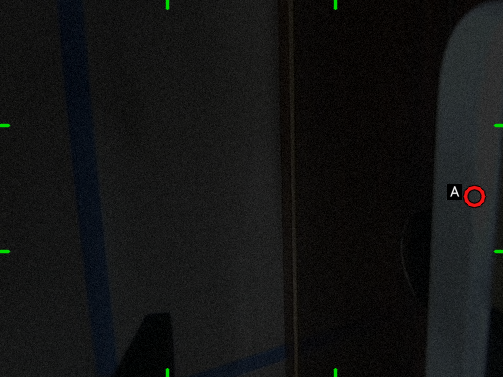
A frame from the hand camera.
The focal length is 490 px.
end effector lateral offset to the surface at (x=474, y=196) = right by 30 millimetres
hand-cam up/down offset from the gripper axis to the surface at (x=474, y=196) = up by 52 millimetres
